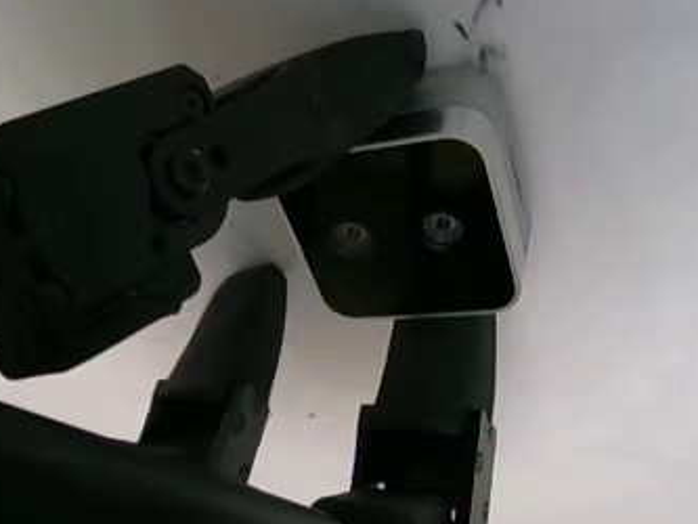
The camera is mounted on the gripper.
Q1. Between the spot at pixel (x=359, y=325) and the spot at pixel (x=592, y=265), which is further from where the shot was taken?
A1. the spot at pixel (x=359, y=325)

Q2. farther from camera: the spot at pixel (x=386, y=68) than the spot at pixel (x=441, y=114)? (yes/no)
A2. no

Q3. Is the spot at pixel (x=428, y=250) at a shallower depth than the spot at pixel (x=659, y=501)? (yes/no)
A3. yes

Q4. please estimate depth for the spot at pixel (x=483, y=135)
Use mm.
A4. ~152 mm

